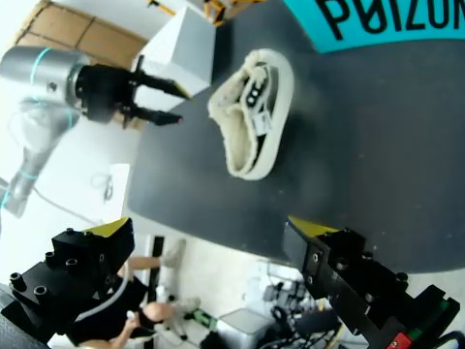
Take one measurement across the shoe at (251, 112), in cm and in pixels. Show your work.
True span ≈ 14.4 cm
Edges: (208, 101), (285, 122)
Span in the image = √((285 - 208)² + (122 - 101)²) = 80 px
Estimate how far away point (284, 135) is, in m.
0.347
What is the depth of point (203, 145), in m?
0.508
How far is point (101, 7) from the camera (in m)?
1.466
